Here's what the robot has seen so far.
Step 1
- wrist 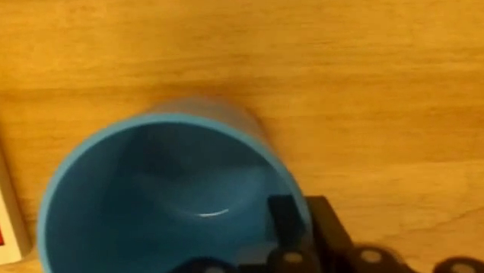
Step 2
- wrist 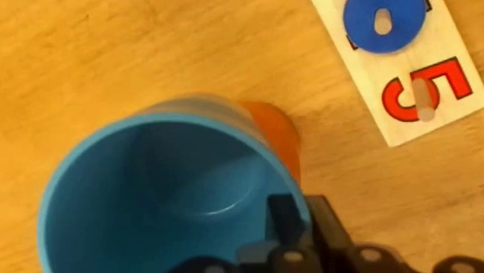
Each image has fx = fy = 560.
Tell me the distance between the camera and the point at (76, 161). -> 0.158 meters
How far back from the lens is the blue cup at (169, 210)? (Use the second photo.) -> 0.238 meters
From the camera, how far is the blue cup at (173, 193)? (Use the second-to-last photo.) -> 0.232 meters
